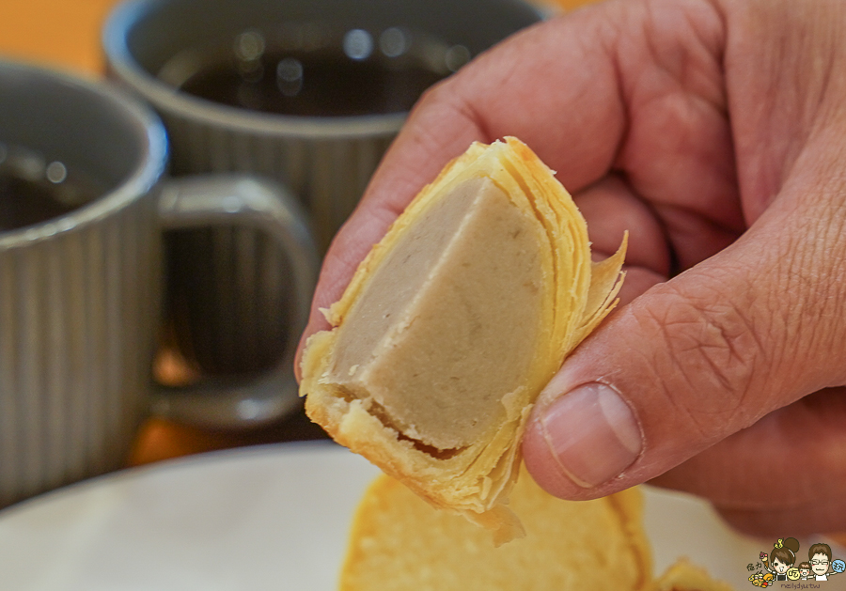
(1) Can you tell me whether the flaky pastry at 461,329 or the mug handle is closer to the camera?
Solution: flaky pastry
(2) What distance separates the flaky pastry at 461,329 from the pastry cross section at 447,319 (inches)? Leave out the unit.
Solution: 0.1
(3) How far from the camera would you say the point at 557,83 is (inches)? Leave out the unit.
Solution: 9.9
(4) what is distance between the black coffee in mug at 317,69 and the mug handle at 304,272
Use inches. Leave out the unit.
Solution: 2.7
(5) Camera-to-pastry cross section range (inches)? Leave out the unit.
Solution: 7.7
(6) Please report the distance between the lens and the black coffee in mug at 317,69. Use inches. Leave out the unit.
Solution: 12.5
